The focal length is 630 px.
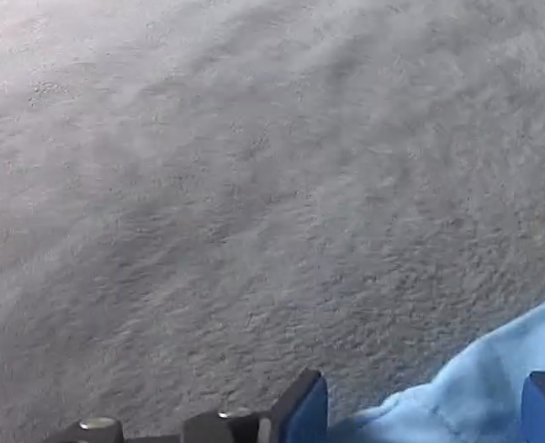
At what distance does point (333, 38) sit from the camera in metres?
0.287

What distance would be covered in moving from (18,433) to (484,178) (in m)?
0.177

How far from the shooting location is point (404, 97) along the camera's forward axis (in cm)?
24.7

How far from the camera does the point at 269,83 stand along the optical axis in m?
0.271

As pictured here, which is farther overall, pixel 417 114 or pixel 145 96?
pixel 145 96

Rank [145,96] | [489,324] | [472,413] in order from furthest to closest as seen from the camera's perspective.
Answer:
[145,96], [489,324], [472,413]

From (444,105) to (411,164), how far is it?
3.6 cm

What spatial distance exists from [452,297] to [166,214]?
0.350 ft

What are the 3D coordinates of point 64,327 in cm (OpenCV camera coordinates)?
(-7.2, 3.4, 20.4)

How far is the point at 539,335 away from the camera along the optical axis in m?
0.159

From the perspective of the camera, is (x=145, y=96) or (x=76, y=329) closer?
(x=76, y=329)

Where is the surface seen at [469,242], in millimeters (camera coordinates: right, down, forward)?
(62, 7, 191)

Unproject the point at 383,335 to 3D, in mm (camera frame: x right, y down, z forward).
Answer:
(31, 33, 176)

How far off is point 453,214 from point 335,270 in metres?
0.044

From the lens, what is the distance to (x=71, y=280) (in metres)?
0.217

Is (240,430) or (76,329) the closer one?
(240,430)

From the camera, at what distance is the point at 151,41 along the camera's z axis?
32.1cm

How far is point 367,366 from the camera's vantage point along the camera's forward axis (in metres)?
0.171

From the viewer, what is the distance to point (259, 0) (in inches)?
12.91

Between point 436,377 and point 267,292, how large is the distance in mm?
62

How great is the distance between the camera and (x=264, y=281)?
0.655 feet

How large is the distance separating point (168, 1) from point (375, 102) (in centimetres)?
16.6

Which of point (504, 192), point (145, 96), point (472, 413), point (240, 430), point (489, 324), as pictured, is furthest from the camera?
point (145, 96)
